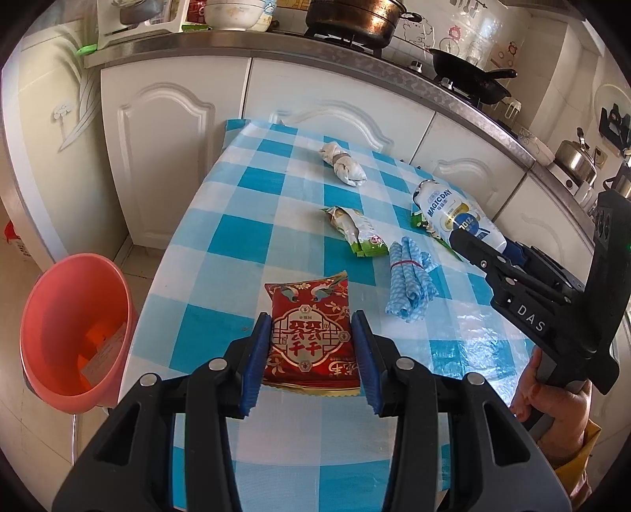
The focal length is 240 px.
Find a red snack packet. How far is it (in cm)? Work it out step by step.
Pixel: (312, 353)
Endpoints: (272, 342), (351, 333)
Size in the image = sqrt((351 - 272)**2 + (342 - 333)**2) = 80 px
Physical size ~ 3.8 cm
Distance from the camera = focal length * physical size / size in the image = 240 * 3.8 / 80 = 11.4 cm
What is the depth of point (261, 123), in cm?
44.0
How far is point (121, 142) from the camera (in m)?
0.430
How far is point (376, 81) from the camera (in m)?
0.384
